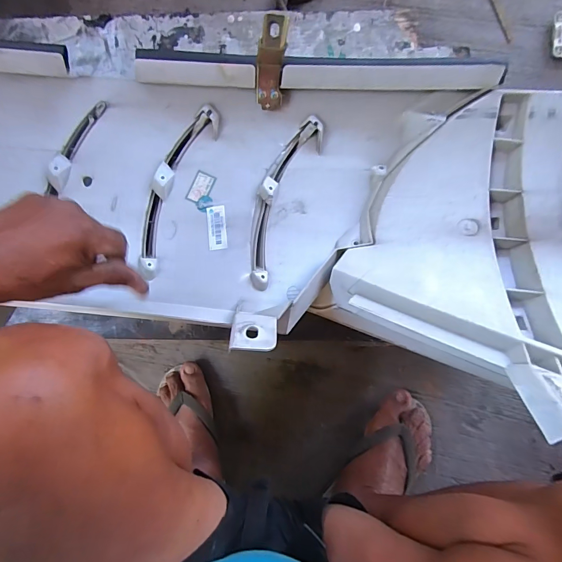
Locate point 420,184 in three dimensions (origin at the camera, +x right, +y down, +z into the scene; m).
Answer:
(0.160, -0.113, 0.420)

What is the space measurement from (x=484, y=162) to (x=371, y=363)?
0.316 metres

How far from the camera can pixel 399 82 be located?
1.308 feet

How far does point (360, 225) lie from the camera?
0.432 meters

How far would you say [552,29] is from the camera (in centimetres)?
51.3

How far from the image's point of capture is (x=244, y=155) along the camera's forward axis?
1.381 feet

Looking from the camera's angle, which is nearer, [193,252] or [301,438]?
[193,252]

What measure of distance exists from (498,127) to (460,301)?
0.218 meters

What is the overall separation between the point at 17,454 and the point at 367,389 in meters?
0.482

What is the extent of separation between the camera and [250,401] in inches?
22.49

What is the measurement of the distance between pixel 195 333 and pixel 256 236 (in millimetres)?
187

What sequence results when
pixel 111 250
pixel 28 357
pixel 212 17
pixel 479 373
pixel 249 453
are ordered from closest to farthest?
1. pixel 28 357
2. pixel 111 250
3. pixel 479 373
4. pixel 212 17
5. pixel 249 453

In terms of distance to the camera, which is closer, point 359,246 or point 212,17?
point 359,246

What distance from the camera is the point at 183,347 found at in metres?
0.571

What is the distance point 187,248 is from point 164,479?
0.239m

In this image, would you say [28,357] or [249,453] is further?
[249,453]

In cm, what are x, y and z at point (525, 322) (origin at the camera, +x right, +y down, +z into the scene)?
(24.4, 4.1, 37.6)

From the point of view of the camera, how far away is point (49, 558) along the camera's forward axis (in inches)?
8.58

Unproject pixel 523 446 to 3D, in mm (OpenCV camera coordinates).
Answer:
(363, 250, 568)

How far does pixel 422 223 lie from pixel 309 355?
0.270m

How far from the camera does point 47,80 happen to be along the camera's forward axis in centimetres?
38.5

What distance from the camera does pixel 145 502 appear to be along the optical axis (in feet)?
0.811

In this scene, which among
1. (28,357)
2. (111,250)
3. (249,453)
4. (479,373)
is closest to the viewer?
(28,357)
